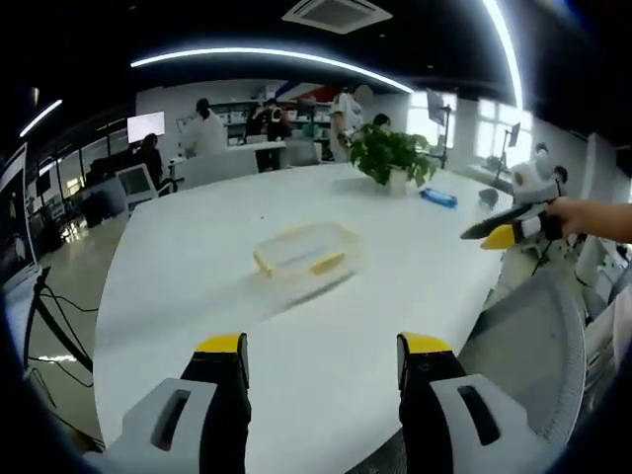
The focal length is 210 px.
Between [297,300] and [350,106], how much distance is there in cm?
167.3

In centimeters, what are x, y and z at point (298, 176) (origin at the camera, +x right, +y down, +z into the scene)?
(-12.7, -32.8, 109.5)

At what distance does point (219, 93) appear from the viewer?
3.34 metres

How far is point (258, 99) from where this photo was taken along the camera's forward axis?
3.91 metres

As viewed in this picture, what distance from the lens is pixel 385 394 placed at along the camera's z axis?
197 mm

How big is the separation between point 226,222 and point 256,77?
16.006 ft

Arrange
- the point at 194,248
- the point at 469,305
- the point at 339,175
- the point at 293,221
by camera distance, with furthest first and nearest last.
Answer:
the point at 339,175, the point at 293,221, the point at 194,248, the point at 469,305

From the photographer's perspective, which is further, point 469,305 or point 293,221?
point 293,221

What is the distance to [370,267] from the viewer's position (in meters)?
0.43

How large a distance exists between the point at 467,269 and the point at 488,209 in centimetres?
67.7

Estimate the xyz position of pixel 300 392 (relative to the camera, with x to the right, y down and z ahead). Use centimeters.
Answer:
(-2.6, 18.8, 20.2)

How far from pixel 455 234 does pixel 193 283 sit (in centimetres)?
71.9

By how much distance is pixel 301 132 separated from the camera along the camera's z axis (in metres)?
3.92

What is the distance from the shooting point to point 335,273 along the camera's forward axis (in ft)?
1.34

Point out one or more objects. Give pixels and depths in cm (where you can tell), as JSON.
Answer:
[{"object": "blue packet", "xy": [437, 197], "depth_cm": 80.5}, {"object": "grey mesh chair", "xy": [537, 326]}]

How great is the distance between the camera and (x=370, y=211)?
0.68 m

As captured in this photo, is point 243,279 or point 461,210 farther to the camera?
point 461,210

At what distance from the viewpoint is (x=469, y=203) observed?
855 mm
